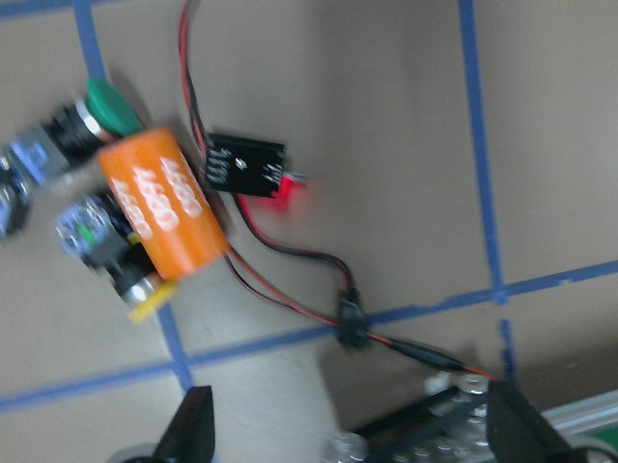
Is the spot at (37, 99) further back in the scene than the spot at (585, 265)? no
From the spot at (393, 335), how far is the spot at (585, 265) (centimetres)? 15.6
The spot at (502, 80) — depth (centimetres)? 30.5
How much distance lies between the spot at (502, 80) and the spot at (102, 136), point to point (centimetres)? 26.2
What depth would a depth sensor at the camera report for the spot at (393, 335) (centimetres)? 33.0
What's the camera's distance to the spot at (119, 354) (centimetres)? 31.2
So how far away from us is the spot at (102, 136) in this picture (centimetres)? 26.7
